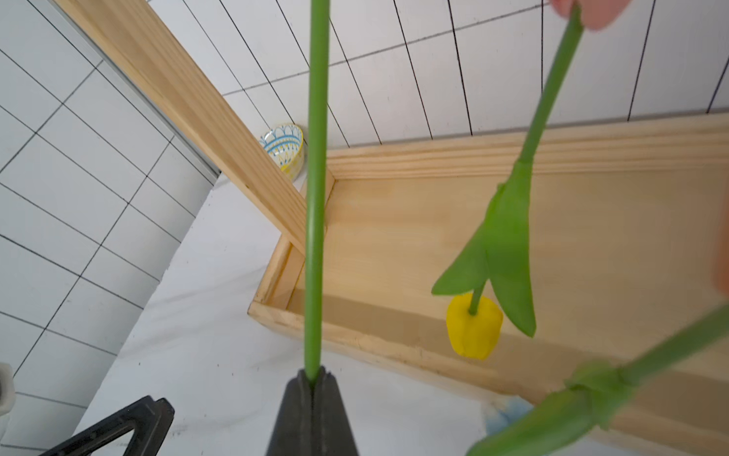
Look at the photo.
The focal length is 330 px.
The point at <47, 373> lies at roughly 45.8 cm from the camera.
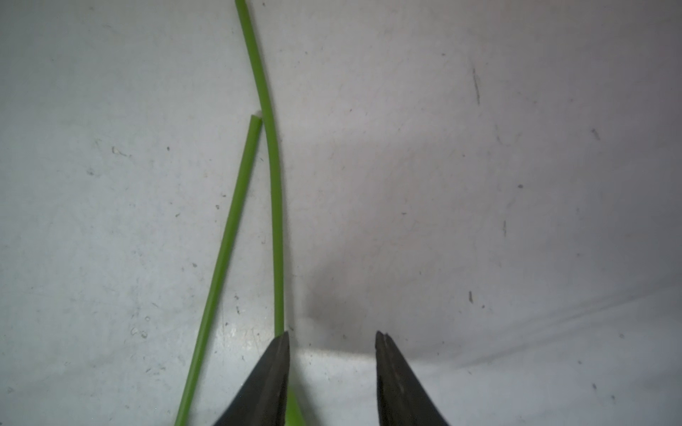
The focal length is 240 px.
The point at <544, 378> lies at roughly 10.7 cm from the camera.
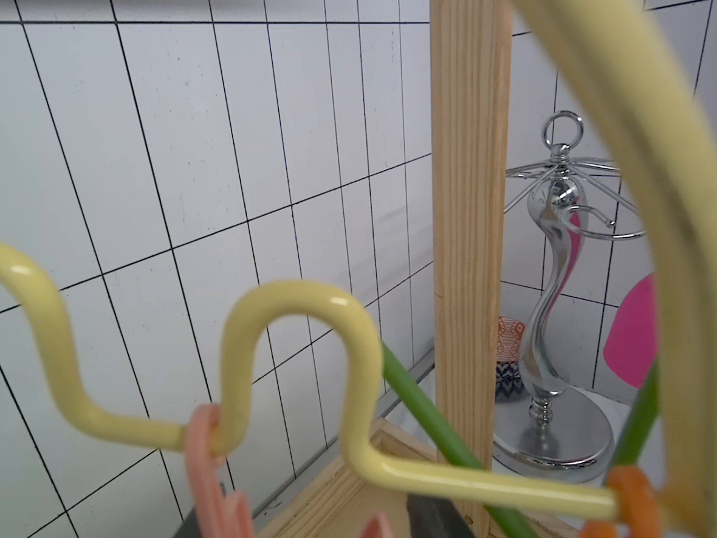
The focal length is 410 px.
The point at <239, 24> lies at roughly 33.4 cm from the camera.
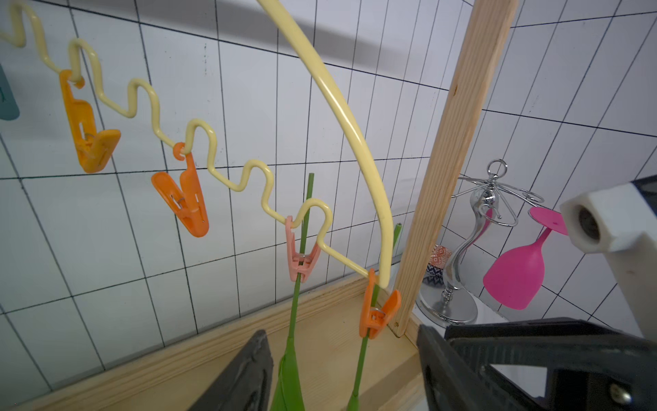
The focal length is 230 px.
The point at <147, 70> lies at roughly 27.2 cm from the camera.
